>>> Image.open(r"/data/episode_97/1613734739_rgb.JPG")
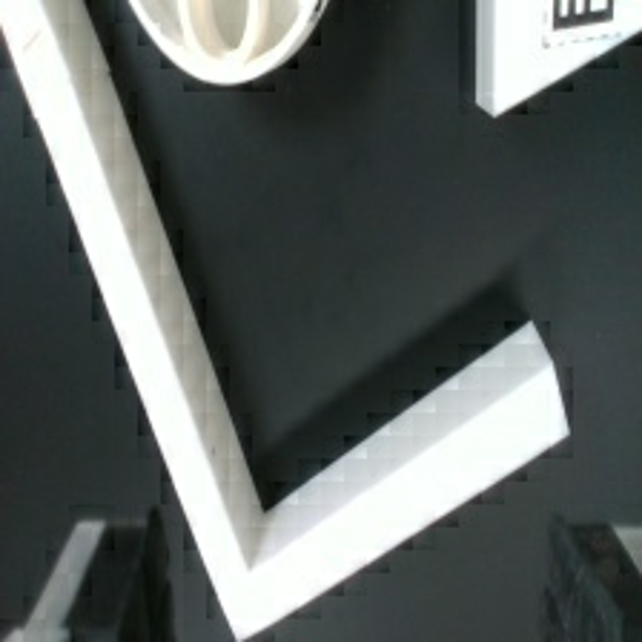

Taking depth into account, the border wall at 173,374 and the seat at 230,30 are 9.4cm apart.
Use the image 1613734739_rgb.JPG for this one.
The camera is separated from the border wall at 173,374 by 21.4cm.
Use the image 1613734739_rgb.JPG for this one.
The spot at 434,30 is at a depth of 20.1cm.
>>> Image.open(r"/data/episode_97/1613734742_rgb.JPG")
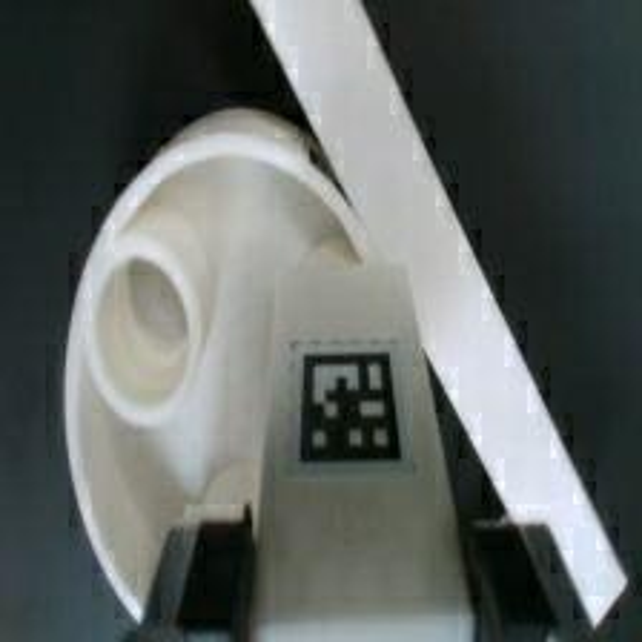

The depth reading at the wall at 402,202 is 12.7cm.
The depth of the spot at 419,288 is 13.3cm.
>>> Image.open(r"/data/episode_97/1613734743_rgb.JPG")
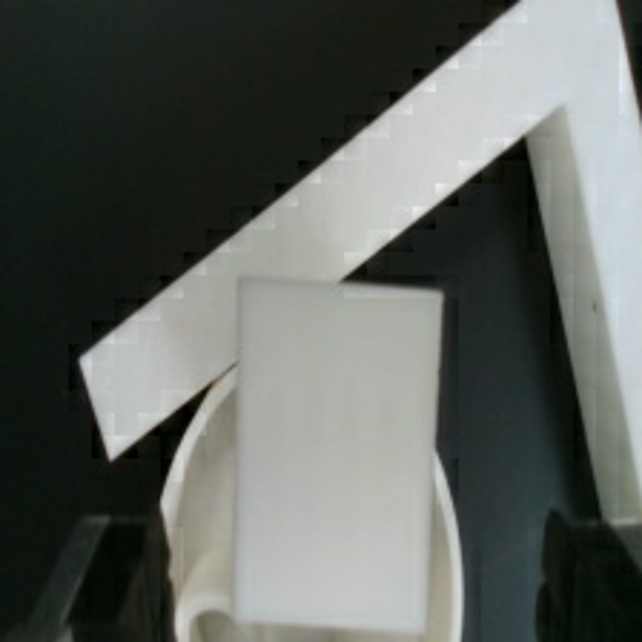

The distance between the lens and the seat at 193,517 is 16.5cm.
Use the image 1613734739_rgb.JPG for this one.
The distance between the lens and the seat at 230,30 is 20.9cm.
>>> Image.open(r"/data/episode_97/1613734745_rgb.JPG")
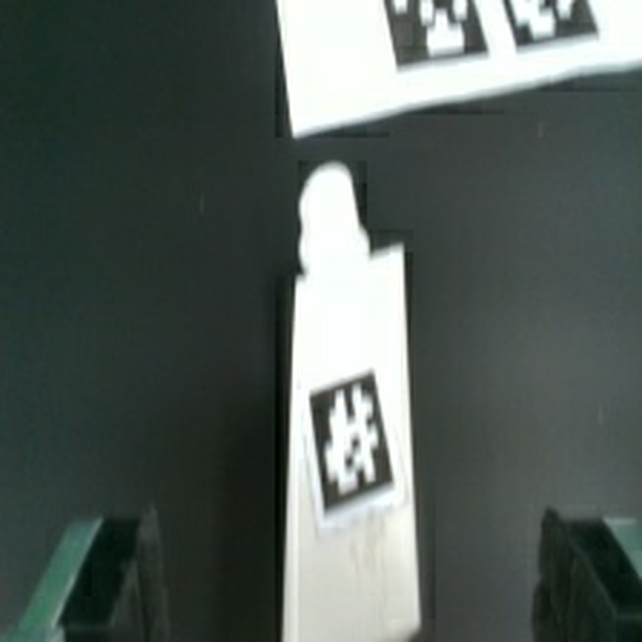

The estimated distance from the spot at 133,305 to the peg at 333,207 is 8.0cm.
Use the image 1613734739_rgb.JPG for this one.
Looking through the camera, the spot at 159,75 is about 21.8cm away.
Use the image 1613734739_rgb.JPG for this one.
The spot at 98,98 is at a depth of 20.9cm.
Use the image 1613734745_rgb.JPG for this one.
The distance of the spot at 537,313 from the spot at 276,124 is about 11.8cm.
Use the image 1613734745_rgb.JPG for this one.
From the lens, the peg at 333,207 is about 15.7cm away.
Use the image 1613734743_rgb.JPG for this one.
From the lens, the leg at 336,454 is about 7.9cm away.
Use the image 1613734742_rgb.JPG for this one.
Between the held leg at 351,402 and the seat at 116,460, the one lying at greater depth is the seat.
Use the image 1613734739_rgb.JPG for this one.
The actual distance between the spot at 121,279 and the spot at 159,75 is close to 5.8cm.
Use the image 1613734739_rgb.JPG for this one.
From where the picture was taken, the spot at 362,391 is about 23.6cm away.
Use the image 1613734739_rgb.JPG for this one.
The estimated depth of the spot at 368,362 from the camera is 23.3cm.
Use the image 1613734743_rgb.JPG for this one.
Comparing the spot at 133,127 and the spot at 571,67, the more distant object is the spot at 133,127.
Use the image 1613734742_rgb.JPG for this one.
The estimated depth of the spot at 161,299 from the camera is 15.7cm.
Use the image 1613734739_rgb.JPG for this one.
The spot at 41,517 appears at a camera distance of 27.6cm.
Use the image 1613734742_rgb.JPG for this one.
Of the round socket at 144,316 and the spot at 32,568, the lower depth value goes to the round socket at 144,316.
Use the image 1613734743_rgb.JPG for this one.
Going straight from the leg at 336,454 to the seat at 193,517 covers 10.3cm.
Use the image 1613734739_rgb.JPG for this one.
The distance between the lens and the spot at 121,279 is 20.8cm.
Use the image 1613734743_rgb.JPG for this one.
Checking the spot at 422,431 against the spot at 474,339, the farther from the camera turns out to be the spot at 474,339.
